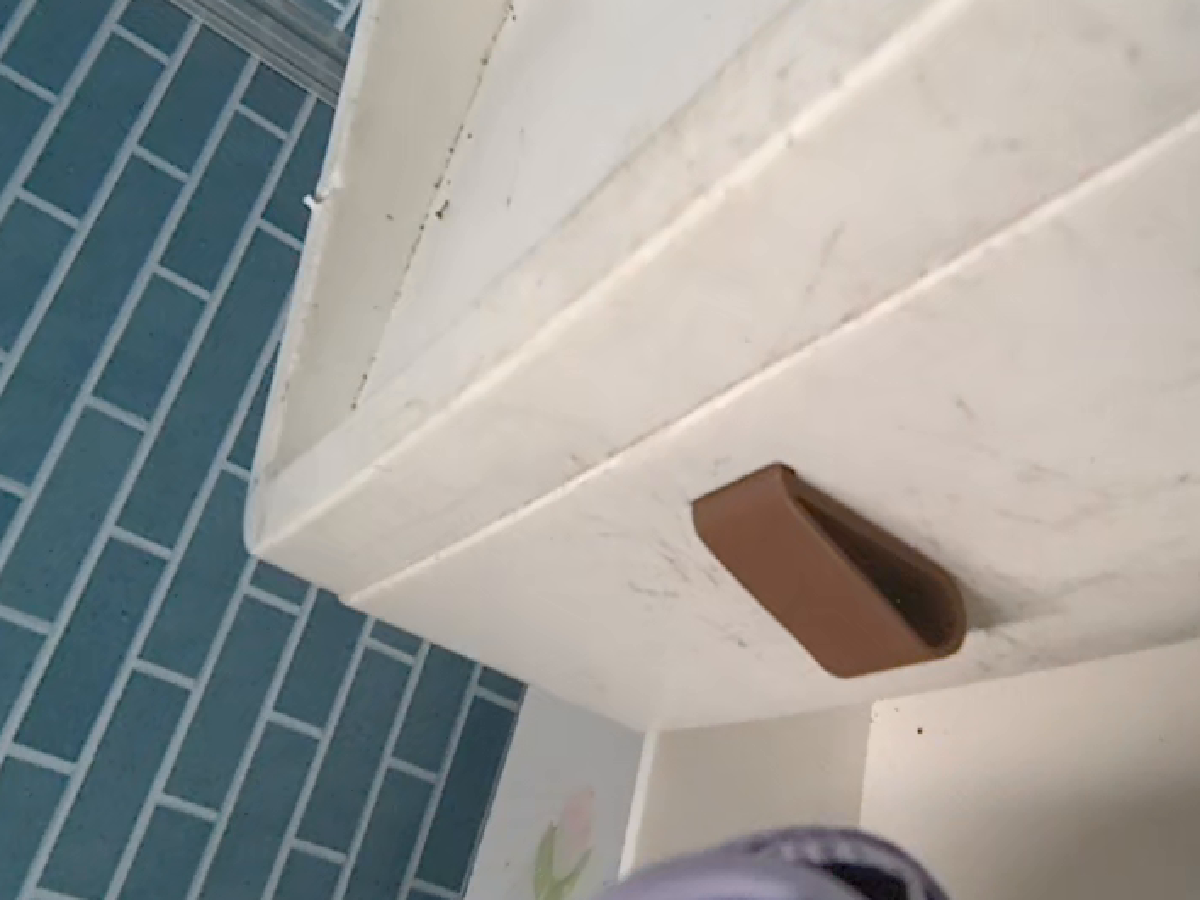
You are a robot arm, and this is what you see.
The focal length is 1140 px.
how long the lowest brown drawer handle in real life
Use cm. -> 3.5
Report the depth value at the lowest brown drawer handle. Use cm. -> 14.9
